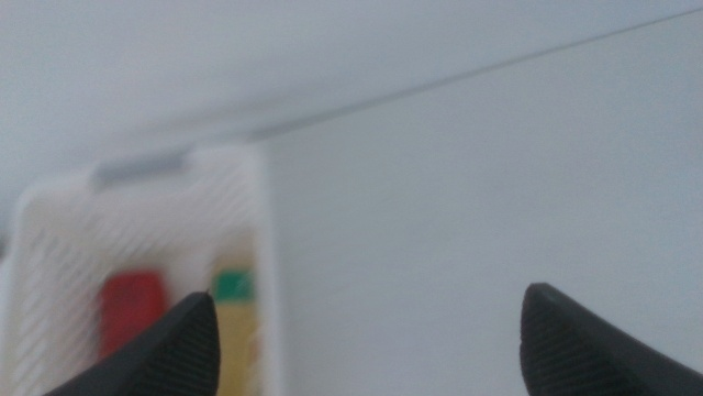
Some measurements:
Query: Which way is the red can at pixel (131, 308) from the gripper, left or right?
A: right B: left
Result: B
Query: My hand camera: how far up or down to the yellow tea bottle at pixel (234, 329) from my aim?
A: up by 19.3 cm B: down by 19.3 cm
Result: B
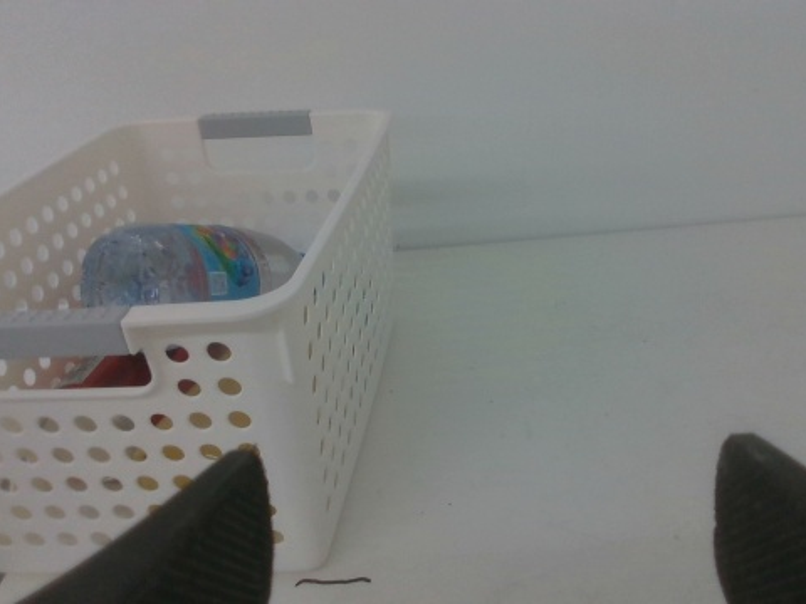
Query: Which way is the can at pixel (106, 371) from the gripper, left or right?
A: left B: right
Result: A
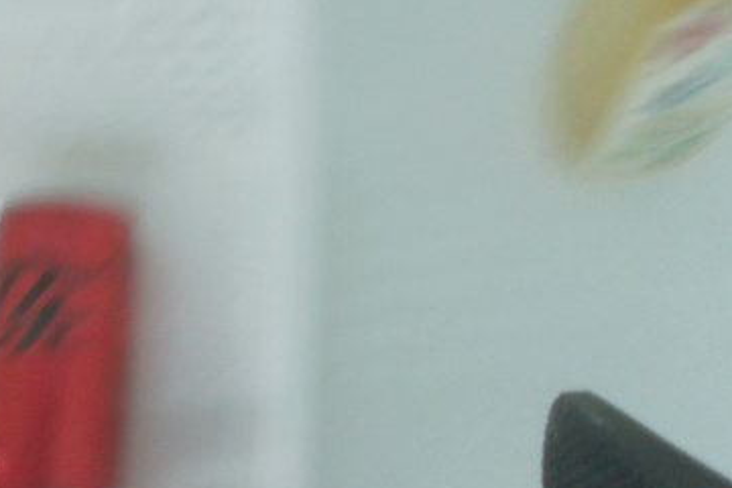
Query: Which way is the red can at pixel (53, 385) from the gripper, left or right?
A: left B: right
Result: A
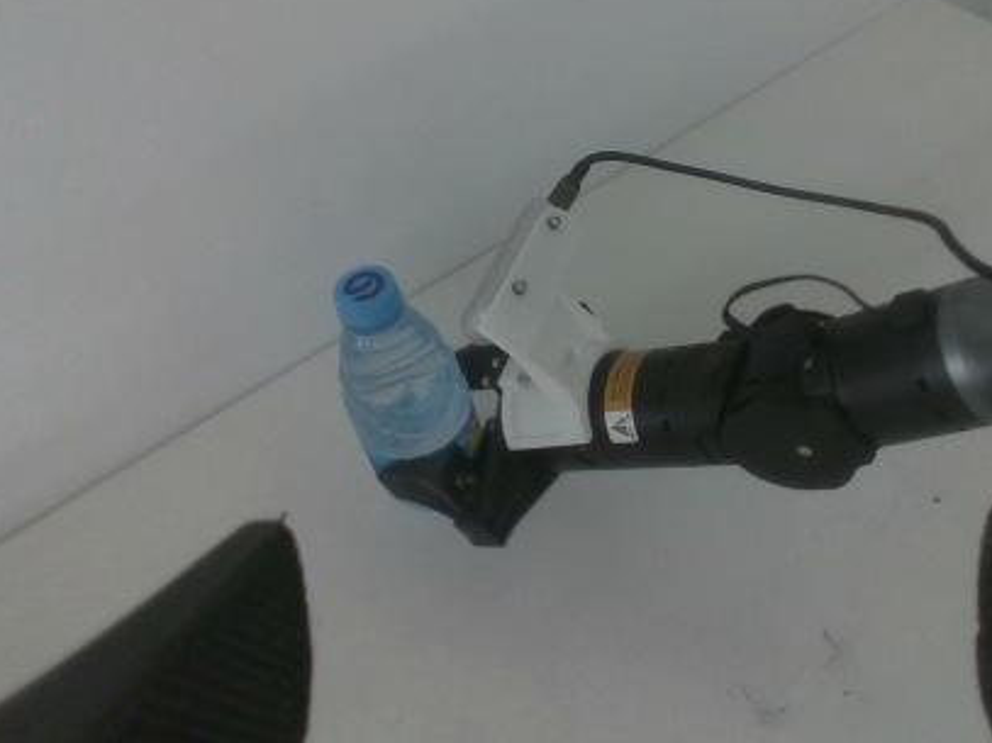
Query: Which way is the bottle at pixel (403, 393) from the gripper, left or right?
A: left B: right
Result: A
